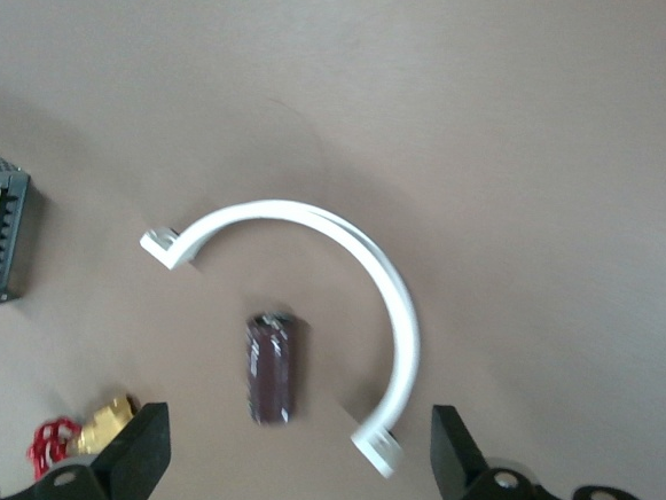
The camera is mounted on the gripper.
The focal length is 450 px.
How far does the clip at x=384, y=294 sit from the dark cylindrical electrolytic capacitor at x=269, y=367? about 8.2cm
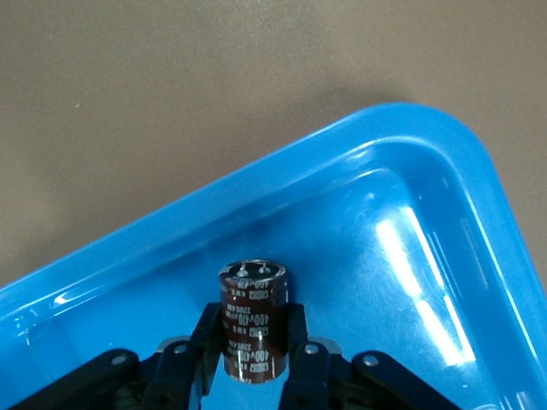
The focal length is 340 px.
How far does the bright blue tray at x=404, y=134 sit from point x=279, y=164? about 4.5cm
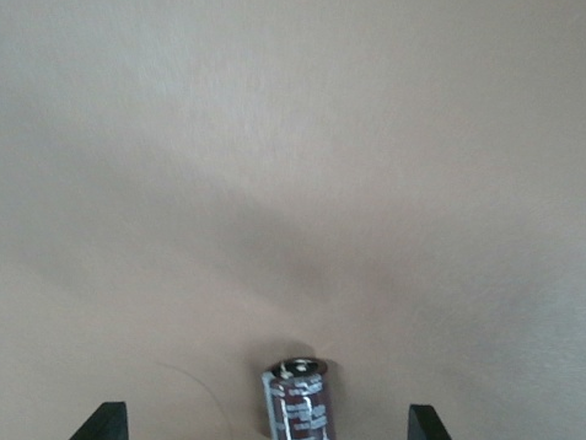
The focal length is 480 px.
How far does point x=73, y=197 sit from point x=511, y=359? about 22.3cm
